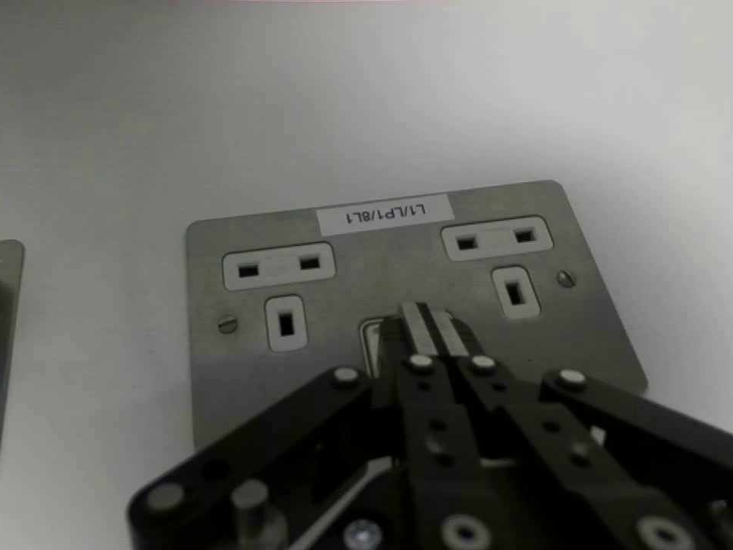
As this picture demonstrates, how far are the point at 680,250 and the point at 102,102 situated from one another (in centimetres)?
23.8

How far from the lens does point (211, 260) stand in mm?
186

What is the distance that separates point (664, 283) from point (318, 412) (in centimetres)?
15.0

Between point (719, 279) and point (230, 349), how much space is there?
6.89 inches

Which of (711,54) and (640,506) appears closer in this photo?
(640,506)

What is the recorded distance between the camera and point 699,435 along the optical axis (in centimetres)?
10.7

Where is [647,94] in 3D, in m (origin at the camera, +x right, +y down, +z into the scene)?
(0.122, -0.079, 0.240)

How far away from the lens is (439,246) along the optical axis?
0.197 metres

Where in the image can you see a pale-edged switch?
[372,344]

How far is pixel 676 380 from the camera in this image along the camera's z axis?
0.182m

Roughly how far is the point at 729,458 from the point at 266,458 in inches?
3.27

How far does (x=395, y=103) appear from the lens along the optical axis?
0.227 meters

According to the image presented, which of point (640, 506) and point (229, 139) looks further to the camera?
point (229, 139)

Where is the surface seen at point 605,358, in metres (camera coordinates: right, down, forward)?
(0.079, 0.028, 0.182)

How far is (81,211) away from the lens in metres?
0.191

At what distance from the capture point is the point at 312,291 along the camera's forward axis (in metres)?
0.184

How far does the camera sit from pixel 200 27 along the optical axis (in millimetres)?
239

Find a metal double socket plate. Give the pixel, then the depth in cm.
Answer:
[380,278], 18.9 cm

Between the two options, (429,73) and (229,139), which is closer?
(229,139)
